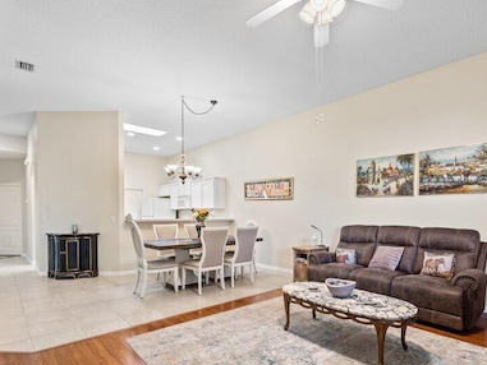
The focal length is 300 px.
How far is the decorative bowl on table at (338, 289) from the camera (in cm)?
279.5
